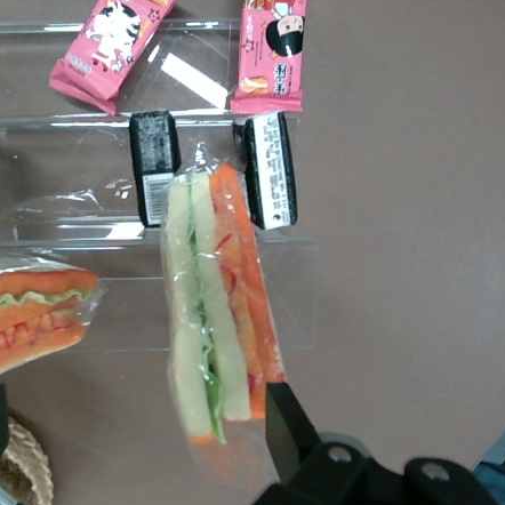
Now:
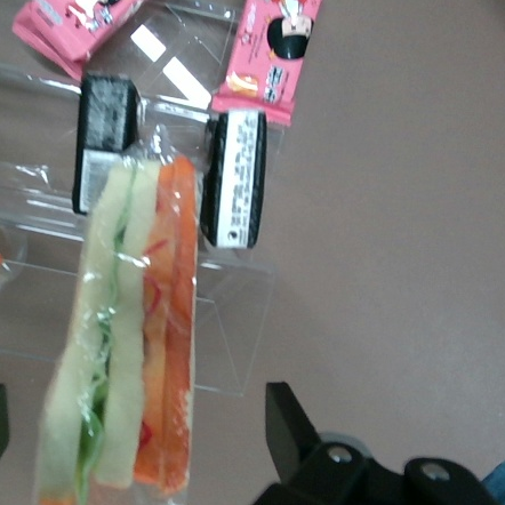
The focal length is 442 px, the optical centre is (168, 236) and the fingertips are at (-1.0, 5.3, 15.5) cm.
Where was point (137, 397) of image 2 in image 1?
[239, 355]
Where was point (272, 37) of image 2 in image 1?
[271, 39]
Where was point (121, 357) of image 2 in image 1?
[219, 329]
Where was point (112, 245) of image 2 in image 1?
[189, 247]
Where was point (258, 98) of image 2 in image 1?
[270, 94]
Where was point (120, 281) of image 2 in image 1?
[203, 273]
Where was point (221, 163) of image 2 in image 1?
[255, 161]
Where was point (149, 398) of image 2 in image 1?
[247, 354]
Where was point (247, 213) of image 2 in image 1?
[285, 196]
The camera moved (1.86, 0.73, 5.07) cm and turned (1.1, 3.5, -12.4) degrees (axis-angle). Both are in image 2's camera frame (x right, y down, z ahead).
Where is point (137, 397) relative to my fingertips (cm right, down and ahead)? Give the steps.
Same point in image 1: (239, 355)
Lens distortion: small
Without the rotation = (239, 355) rotated by (-1.1, -3.5, 12.4) degrees = (184, 373)
Parallax in x = 184 - 137 = 47 px
Pixels from centre = 184 - 168 = 16 px
Depth = (focal length * move right - pixels from centre * move ahead) / parallax = (442 * 1.86 - 16 * 5.07) / 47 = (822.12 - 81.12) / 47 = 741 / 47 = 15.8 cm
Right of the camera = (x - centre x) * depth / focal length = (137 - 168) * 15.8 / 442 = -1.1 cm
Down from the camera = (y - centre y) * depth / focal length = (397 - 236) * 15.8 / 442 = 5.8 cm
From the fingertips = (right, down, depth) - fingertips = (-1.1, 5.8, 15.8) - (-1.0, 5.3, 15.5) = (-0.1, 0.5, 0.3) cm
Would closing now pinch that exact spot? yes
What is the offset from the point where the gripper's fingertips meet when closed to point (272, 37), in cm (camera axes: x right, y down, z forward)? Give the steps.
Same point in image 1: (271, 39)
Lens distortion: small
Without the rotation = (271, 39) rotated by (-1.1, -3.5, 12.4) degrees = (280, 75)
Parallax in y = 75 - 37 = 38 px
Pixels from centre = 75 - 236 = -161 px
Depth = (focal length * move down - pixels from centre * move ahead) / parallax = (442 * 0.73 - (-161) * 5.07) / 38 = (322.66 - (-816.27)) / 38 = 1138.93 / 38 = 30.0 cm
Right of the camera = (x - centre x) * depth / focal length = (272 - 168) * 30.0 / 442 = 7.1 cm
Down from the camera = (y - centre y) * depth / focal length = (37 - 236) * 30.0 / 442 = -13.5 cm
From the fingertips = (right, down, depth) - fingertips = (7.1, -13.5, 30.0) - (-1.0, 5.3, 15.5) = (8.1, -18.8, 14.5) cm
Would closing now pinch that exact spot? no
